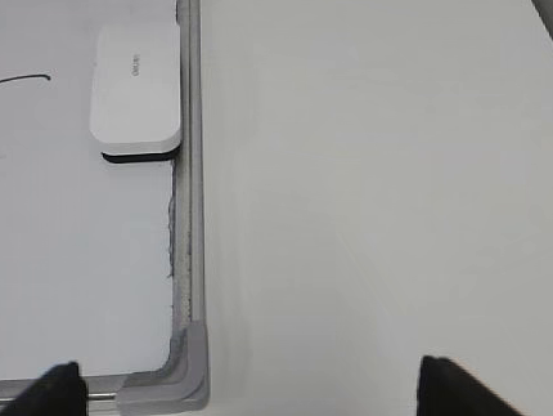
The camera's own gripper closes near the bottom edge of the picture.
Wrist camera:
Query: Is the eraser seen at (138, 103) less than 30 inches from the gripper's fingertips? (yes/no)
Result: yes
